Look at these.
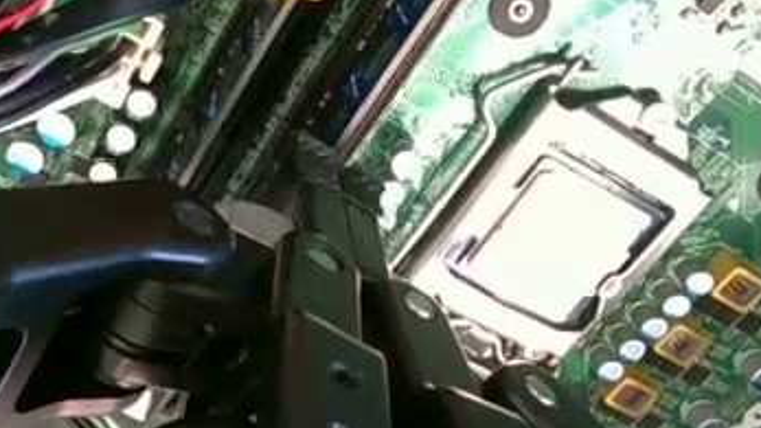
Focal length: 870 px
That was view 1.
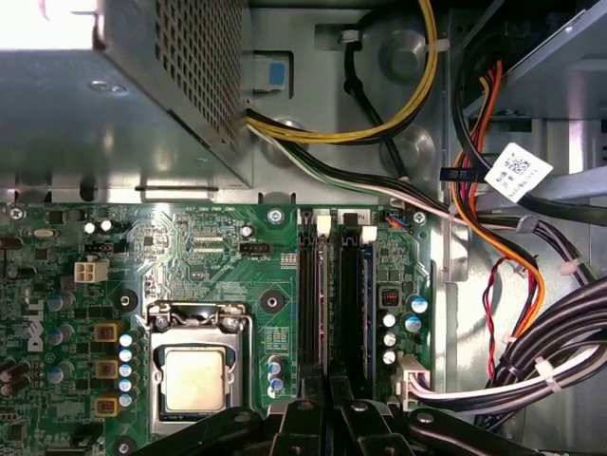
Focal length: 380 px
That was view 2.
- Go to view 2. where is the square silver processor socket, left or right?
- left
